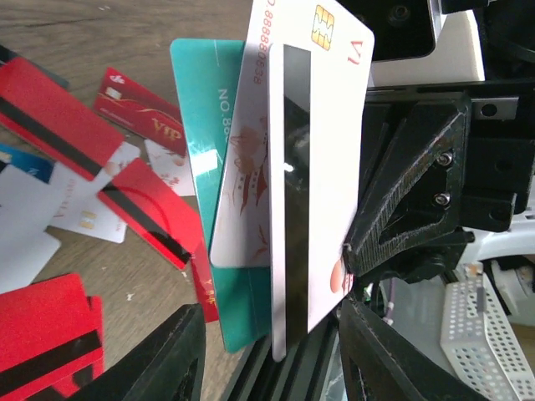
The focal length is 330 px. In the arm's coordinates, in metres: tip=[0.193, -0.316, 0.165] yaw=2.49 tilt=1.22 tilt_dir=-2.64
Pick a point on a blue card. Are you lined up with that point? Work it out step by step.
Blue card: pixel (206, 64)
Spot straight below the gripper: (273, 322)
Offset right in the image ≈ -0.048 m
Offset up in the image ≈ 0.048 m
Image right, in the arm's axes = (cos(yaw), sin(yaw)) = (cos(2.49), sin(2.49)) = (-0.795, 0.606)
Image up, in the arm's axes = (-sin(yaw), cos(yaw)) = (-0.606, -0.795)
Move = offset right × image right + offset up × image up = -0.048 × (-0.795, 0.606) + 0.048 × (-0.606, -0.795) = (0.009, -0.067) m
Goal = tip + move = (0.193, -0.316) + (0.009, -0.067) = (0.202, -0.383) m
Distance to move = √(0.009² + (-0.067)²) = 0.068 m
Lined up (within 0.02 m)? 0.068 ≥ 0.02, so no
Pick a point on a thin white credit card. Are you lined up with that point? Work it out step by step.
Thin white credit card: pixel (318, 74)
Spot straight below the gripper: (273, 322)
Offset right in the image ≈ -0.022 m, after correcting for the viewing angle (in raw pixels, the point is right of the landing spot)
Offset up in the image ≈ 0.056 m
Image right, in the arm's axes = (cos(yaw), sin(yaw)) = (cos(2.49), sin(2.49)) = (-0.795, 0.606)
Image up, in the arm's axes = (-sin(yaw), cos(yaw)) = (-0.606, -0.795)
Move = offset right × image right + offset up × image up = -0.022 × (-0.795, 0.606) + 0.056 × (-0.606, -0.795) = (-0.016, -0.058) m
Goal = tip + move = (0.193, -0.316) + (-0.016, -0.058) = (0.177, -0.374) m
Distance to move = √((-0.016)² + (-0.058)²) = 0.060 m
Lined up (within 0.02 m)? 0.060 ≥ 0.02, so no
